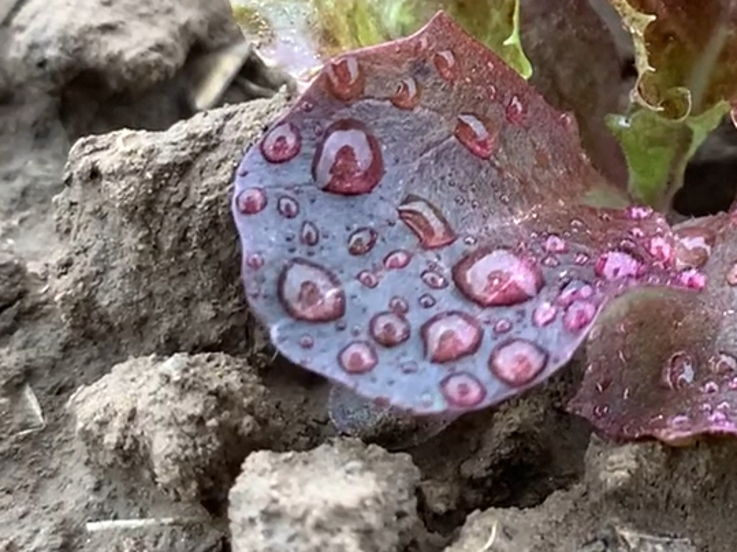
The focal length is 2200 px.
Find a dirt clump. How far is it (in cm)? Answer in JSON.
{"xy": [157, 237], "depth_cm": 13.5}
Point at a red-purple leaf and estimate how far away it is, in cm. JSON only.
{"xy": [434, 227], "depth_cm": 12.5}
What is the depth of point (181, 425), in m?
0.13
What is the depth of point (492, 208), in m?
0.13
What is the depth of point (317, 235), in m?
0.12
